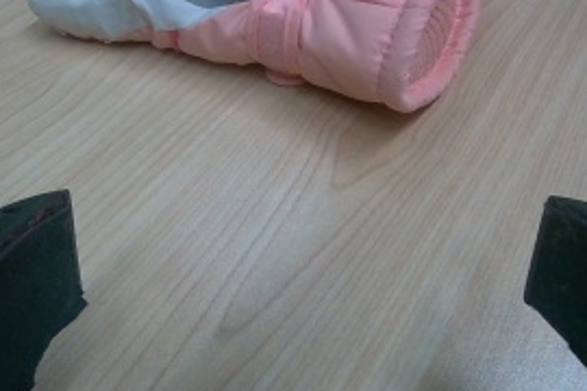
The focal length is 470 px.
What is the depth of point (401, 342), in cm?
11.6
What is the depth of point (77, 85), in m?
0.196
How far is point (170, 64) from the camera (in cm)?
20.2
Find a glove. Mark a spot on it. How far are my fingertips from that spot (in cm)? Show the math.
Where the fingertips would meet: at (301, 222), depth ~ 11.2 cm
Glove: at (346, 9), depth ~ 15.4 cm
Ahead = object depth - fingertip depth = 15.4 - 11.2 = 4.2 cm
Right of the fingertips ~ 1.9 cm
Down from the fingertips ~ -6.7 cm
Distance = sqrt(ahead**2 + right**2 + down**2) = sqrt(4.2**2 + 1.9**2 + (-6.7)**2) = 8.1 cm
